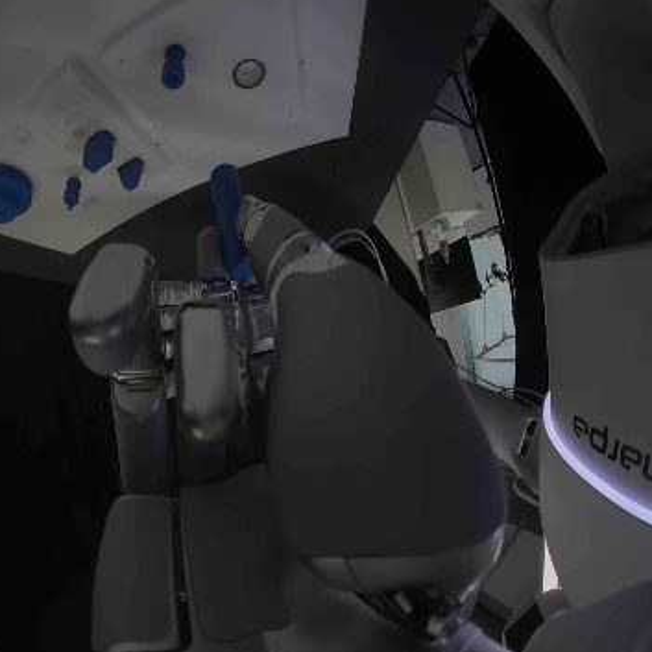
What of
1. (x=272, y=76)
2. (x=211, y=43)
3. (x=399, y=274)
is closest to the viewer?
(x=211, y=43)

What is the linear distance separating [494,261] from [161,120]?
128.04 inches

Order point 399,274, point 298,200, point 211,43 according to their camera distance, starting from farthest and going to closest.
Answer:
point 399,274 → point 298,200 → point 211,43

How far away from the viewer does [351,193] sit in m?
0.38

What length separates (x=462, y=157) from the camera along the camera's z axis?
140.7 centimetres

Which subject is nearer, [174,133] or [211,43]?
[211,43]

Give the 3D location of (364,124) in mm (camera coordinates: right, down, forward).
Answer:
(43, -165, 223)

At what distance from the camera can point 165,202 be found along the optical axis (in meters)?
0.23

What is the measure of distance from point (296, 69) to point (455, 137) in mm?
1804

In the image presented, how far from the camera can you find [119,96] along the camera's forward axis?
94mm

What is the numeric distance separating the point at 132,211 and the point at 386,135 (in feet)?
0.99

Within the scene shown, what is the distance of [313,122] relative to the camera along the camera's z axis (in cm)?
20.0

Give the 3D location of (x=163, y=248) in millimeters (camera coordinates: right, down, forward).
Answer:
(-252, -95, 327)

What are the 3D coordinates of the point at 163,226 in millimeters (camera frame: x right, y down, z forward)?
(-212, -104, 271)

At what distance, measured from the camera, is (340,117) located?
0.20 meters

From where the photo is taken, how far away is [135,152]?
14.0 centimetres

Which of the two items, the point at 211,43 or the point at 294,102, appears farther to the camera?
the point at 294,102

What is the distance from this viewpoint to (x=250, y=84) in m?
0.13

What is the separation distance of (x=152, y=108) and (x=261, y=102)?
8.1cm

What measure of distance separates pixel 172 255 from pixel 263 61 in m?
0.33

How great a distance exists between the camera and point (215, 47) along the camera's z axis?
98 mm

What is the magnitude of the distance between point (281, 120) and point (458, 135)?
5.997 feet

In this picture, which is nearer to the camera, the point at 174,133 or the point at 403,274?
the point at 174,133
